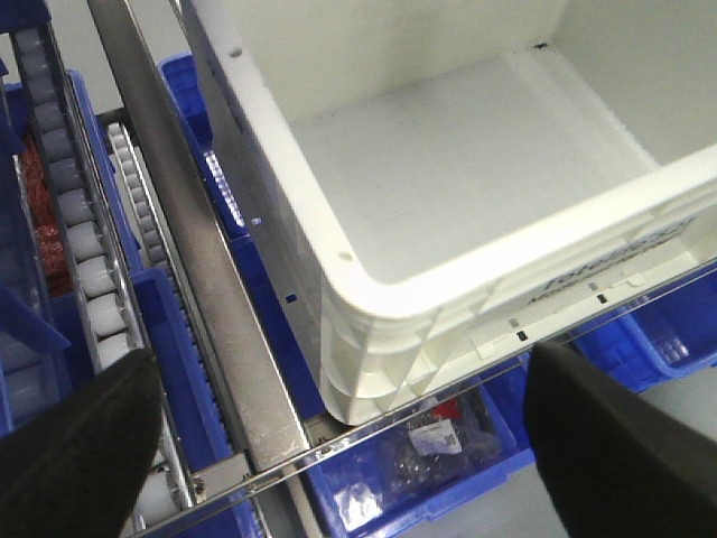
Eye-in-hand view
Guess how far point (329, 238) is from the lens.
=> ~215 millimetres
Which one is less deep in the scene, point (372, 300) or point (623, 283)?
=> Point (372, 300)
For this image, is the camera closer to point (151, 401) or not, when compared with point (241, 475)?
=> Yes
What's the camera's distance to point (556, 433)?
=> ~105 millimetres
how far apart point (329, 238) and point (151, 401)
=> ~115 millimetres
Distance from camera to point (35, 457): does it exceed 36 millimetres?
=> Yes
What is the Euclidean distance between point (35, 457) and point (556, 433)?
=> ~87 millimetres
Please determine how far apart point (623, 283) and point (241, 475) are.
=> ~295 millimetres
